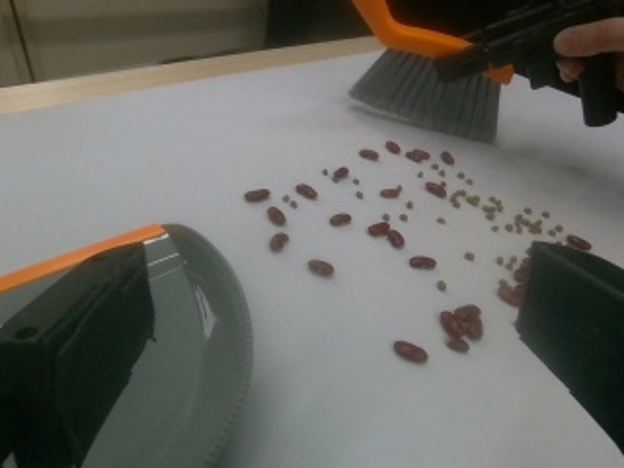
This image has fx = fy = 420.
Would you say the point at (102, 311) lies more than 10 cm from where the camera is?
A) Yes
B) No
B
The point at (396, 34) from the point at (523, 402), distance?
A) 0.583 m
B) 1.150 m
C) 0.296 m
C
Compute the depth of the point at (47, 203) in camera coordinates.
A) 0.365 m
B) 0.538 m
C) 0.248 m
C
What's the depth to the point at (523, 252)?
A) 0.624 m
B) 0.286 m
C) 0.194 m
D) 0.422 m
B
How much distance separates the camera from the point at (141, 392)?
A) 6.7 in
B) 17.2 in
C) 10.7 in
A
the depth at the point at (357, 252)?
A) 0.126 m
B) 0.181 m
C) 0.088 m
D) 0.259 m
D
